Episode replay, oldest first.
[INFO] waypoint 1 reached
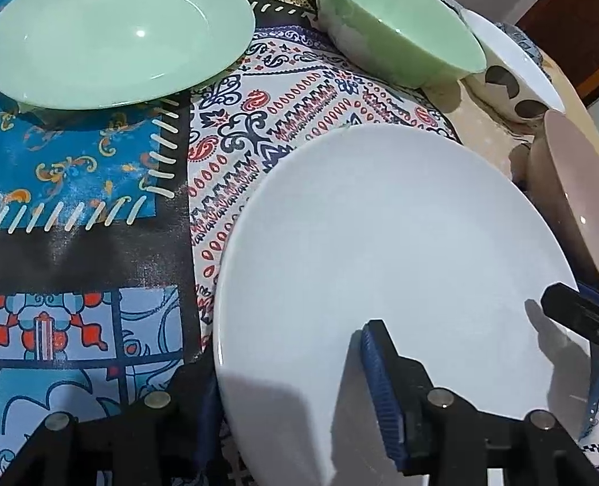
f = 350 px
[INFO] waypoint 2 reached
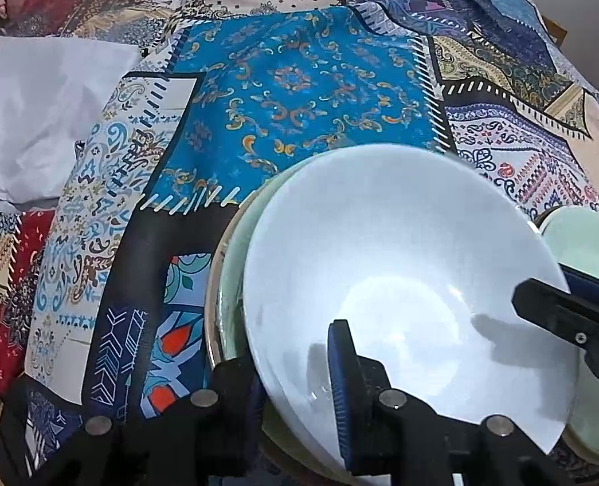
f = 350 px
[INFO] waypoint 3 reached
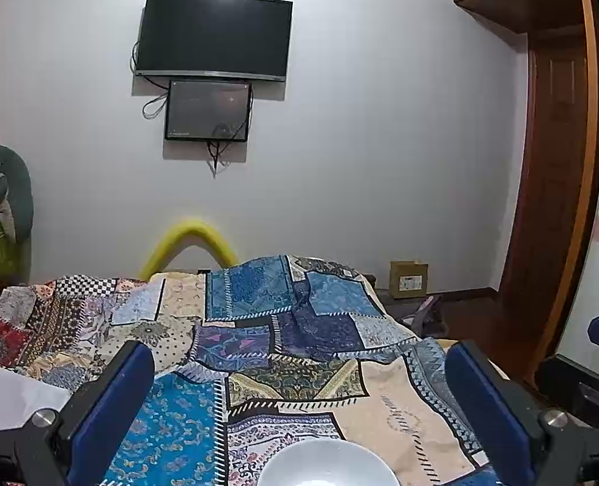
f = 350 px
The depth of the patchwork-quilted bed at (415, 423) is 47.7 centimeters.
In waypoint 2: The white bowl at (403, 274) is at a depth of 15.8 centimeters.
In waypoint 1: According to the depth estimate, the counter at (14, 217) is 11.8 centimeters from the camera.
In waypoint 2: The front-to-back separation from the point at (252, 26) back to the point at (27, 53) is 7.1 centimeters.
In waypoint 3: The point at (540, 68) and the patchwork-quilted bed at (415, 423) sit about 250.3 centimeters from each other.
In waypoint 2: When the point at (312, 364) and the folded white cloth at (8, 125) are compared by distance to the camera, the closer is the point at (312, 364).
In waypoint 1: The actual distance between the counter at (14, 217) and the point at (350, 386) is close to 15.7 centimeters.
